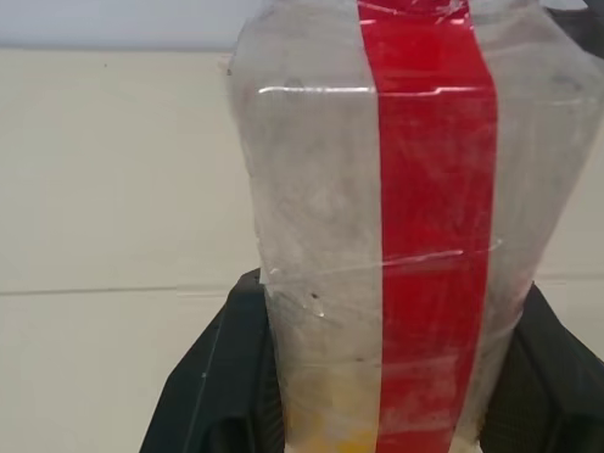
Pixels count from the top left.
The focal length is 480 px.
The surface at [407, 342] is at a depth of 6.1 centimetres.
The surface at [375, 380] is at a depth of 6.3 centimetres.
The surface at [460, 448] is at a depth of 7.0 centimetres.
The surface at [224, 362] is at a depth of 6.3 centimetres.
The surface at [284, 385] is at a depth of 6.9 centimetres.
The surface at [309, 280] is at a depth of 6.2 centimetres.
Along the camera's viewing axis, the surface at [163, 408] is 6.1 centimetres out.
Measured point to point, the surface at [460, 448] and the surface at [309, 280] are 3.6 centimetres apart.
